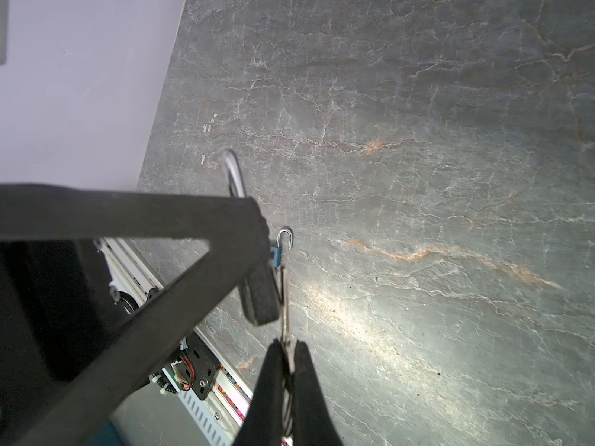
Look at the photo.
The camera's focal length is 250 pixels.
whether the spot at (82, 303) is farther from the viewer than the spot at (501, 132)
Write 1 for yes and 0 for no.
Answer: 0
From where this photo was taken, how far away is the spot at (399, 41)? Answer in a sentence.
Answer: The spot at (399, 41) sits about 0.259 metres away.
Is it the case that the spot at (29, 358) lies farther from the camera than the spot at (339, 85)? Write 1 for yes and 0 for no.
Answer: 0
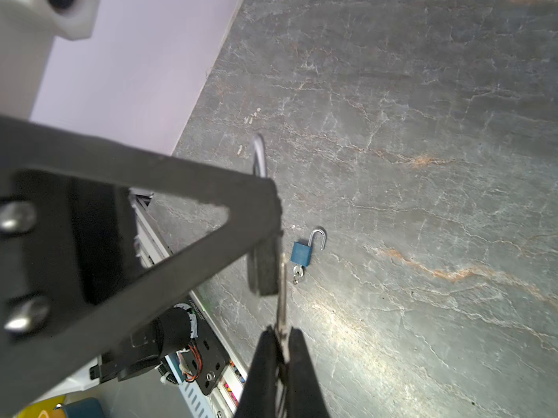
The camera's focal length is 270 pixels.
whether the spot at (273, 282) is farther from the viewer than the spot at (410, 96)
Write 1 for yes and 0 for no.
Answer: 0
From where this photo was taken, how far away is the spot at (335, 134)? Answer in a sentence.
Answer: The spot at (335, 134) sits about 0.350 metres away.
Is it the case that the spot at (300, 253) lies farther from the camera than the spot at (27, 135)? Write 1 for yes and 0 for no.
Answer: 1
